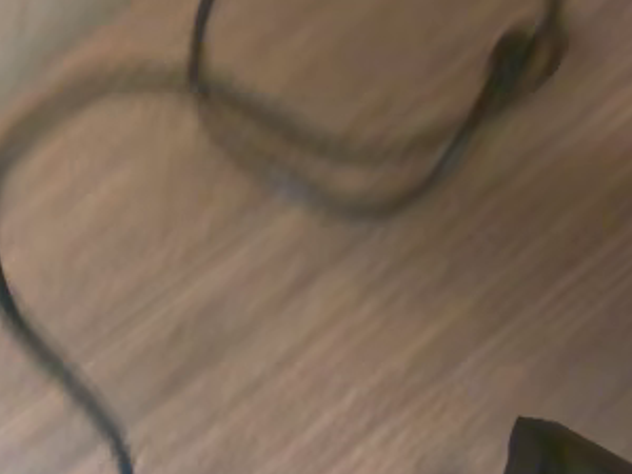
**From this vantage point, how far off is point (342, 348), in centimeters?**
20.2cm

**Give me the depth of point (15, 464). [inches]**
7.9in

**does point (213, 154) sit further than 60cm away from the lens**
no

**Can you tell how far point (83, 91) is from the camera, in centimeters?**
24.5cm

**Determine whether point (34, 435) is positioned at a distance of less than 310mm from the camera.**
yes

